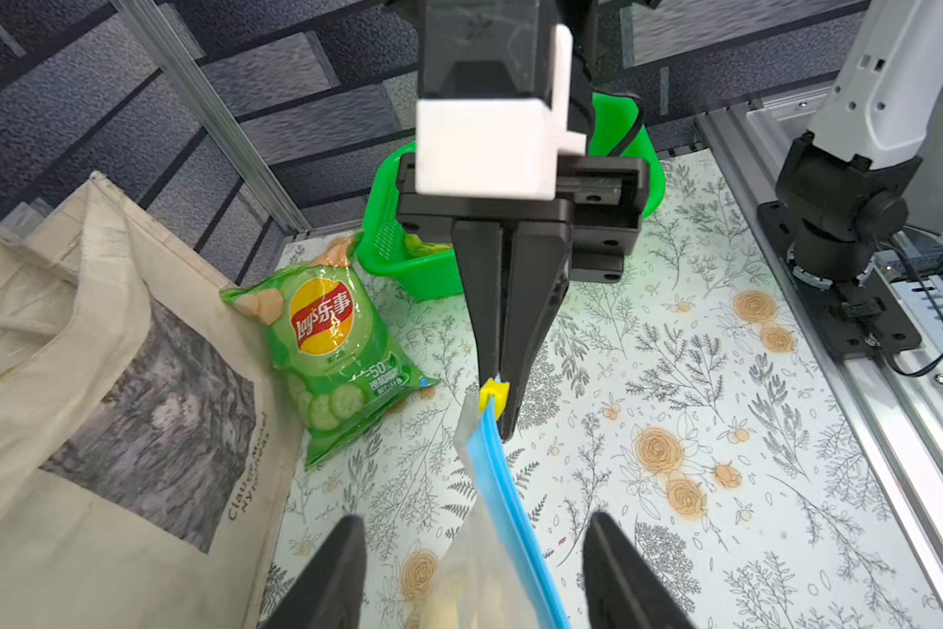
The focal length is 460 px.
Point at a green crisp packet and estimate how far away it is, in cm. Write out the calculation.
Location: (346, 366)
Edges: (289, 266), (369, 426)
Size in pixels = sqrt((369 - 289)**2 + (426 - 266)**2) = 179 px
Physical size ~ 18.5 cm
Distance = focal length * physical size / size in pixels = 460 * 18.5 / 179 = 47.5 cm
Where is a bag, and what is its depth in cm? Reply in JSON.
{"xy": [58, 543], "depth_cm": 29.8}
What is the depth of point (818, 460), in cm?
36.9
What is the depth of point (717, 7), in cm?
59.2
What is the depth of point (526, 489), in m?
0.42
